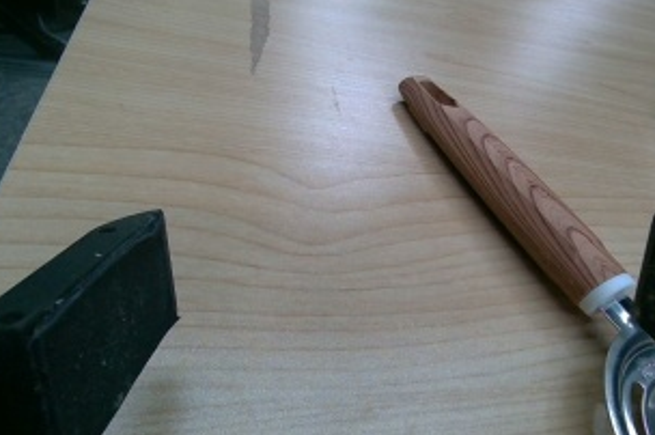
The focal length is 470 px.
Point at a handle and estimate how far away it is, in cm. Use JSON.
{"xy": [565, 248], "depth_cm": 14.7}
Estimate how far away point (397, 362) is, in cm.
12.5
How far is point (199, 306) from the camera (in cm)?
12.2
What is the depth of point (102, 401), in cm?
6.7
